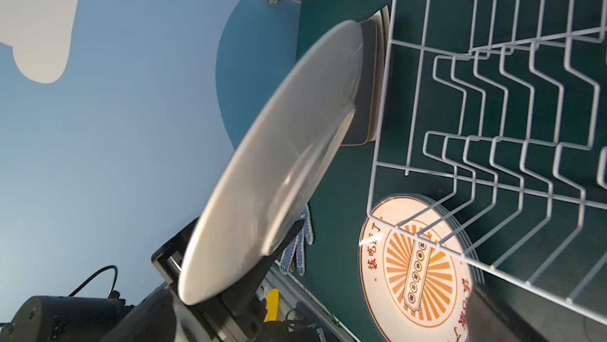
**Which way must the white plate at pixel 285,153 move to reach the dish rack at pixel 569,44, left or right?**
Right.

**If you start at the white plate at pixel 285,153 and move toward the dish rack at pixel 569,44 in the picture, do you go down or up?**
Up.

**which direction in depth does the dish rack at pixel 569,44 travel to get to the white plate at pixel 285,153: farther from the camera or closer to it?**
Closer.

